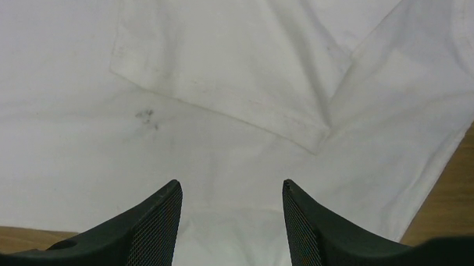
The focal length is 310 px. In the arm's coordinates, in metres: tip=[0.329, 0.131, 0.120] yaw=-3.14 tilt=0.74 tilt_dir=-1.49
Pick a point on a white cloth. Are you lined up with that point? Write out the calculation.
White cloth: at (85, 143)
Where the gripper would land, going straight down: (243, 153)
Error right in the image ~ -0.135 m
Error up in the image ~ 0.009 m
Image right, in the arm's axes = (cos(yaw), sin(yaw)) = (cos(-3.14), sin(-3.14)) = (-1.000, -0.002)
Image up, in the arm's axes = (-sin(yaw), cos(yaw)) = (0.002, -1.000)
Move = error right * image right + error up * image up = -0.135 * (-1.000, -0.002) + 0.009 * (0.002, -1.000) = (0.135, -0.009) m
New position = tip + move = (0.329, 0.131) + (0.135, -0.009) = (0.464, 0.122) m
Length of the move = sqrt(0.135**2 + (-0.009)**2) = 0.135 m
Lined up (within 0.02 m)? 0.135 >= 0.02, so no
